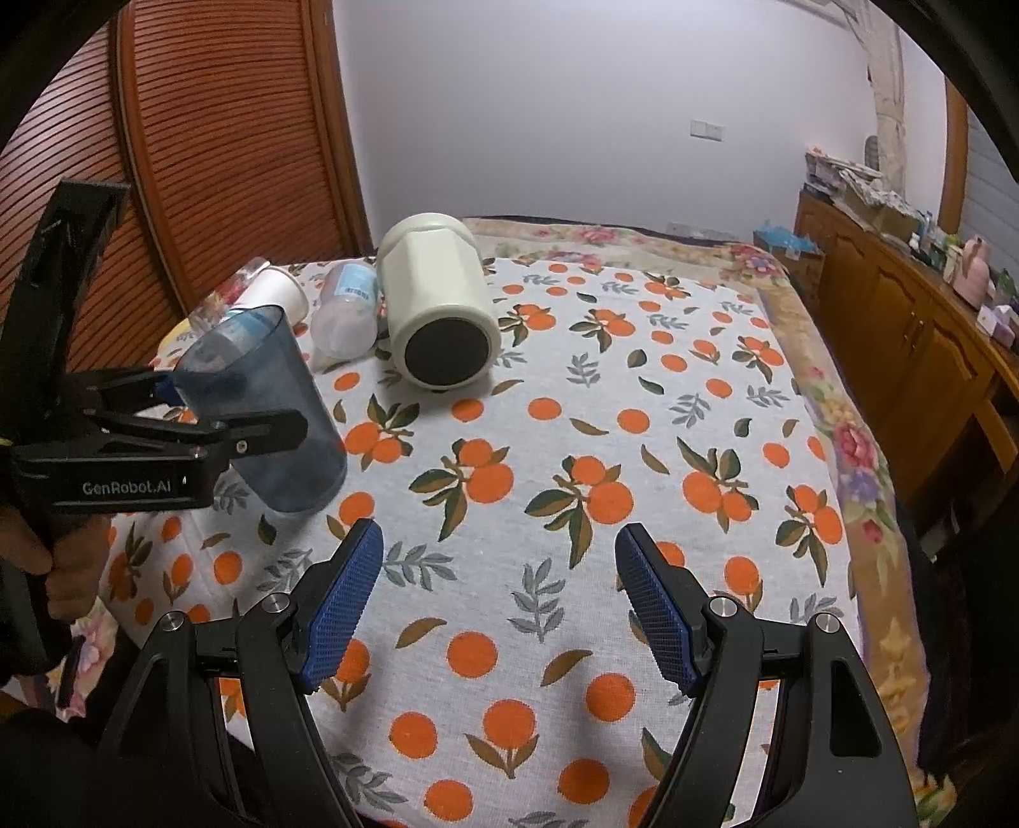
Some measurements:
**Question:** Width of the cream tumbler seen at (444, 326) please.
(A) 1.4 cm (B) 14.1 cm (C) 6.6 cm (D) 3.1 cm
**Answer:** C

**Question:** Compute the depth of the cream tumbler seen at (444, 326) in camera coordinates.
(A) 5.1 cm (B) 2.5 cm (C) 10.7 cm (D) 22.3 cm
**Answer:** D

